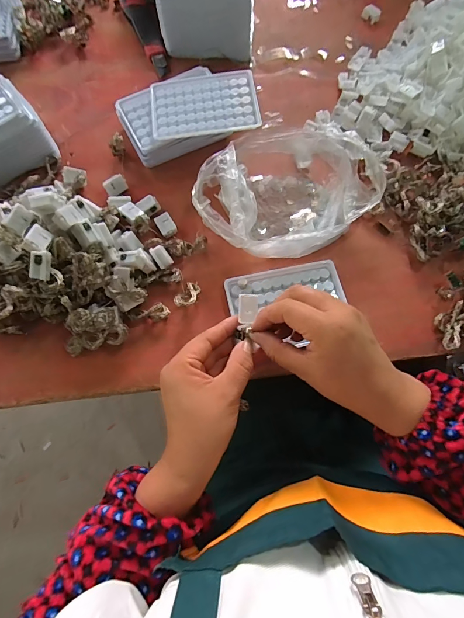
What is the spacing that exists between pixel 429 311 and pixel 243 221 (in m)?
0.24

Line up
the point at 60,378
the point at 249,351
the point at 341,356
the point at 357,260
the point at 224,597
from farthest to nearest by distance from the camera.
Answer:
the point at 357,260 > the point at 60,378 > the point at 249,351 > the point at 341,356 > the point at 224,597

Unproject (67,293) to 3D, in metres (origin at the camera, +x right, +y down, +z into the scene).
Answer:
(-0.165, -0.016, 0.344)

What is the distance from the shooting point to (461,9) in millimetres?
479

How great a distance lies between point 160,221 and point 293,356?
240mm

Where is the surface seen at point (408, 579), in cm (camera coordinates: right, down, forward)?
(11.2, 17.2, 21.7)

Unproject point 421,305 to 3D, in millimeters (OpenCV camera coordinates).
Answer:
(220, -4, 397)

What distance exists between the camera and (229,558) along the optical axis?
22.6cm

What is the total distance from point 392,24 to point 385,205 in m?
0.34

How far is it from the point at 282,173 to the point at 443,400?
1.081 feet

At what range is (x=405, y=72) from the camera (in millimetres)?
476

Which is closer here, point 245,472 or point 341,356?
point 341,356

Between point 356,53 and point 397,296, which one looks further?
point 356,53

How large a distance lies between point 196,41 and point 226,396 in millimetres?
505

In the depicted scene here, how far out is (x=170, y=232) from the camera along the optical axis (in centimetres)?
41.3

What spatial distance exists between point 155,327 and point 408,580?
0.30m

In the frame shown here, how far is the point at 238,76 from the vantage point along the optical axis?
43.1cm

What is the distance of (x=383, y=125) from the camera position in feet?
1.53

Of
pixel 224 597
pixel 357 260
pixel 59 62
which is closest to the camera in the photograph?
pixel 224 597

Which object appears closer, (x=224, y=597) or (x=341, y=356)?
(x=224, y=597)

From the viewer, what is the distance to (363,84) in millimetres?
481

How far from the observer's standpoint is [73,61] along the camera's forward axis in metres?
0.52

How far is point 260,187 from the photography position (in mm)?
447
